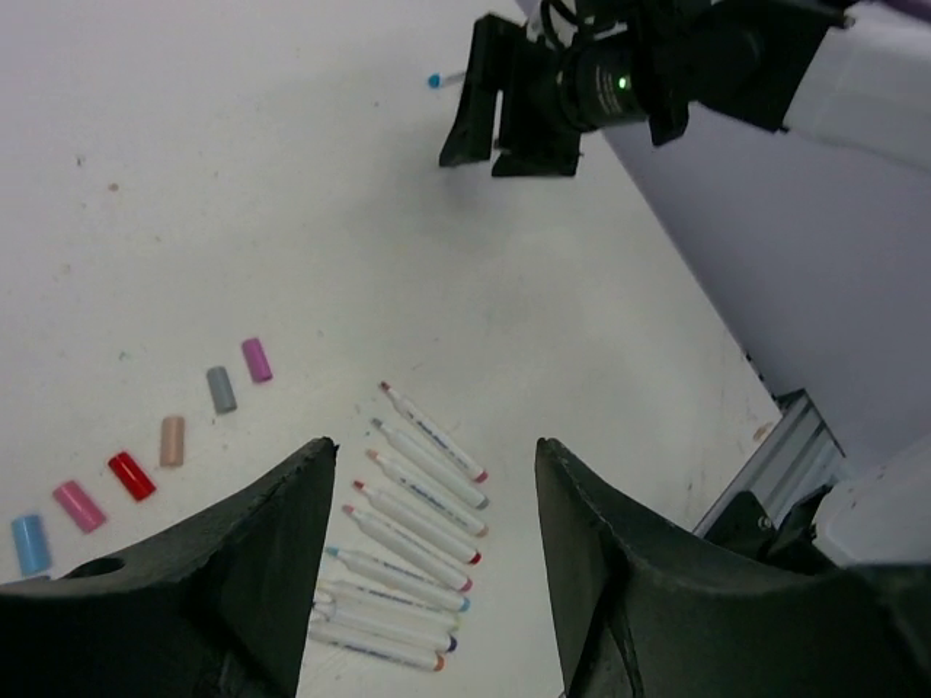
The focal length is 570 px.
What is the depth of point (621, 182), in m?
0.690
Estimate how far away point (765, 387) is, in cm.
71.9
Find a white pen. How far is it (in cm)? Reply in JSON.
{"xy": [409, 410], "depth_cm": 44.2}
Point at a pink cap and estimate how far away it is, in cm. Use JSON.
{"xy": [69, 495], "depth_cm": 32.1}
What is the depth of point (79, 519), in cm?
32.1
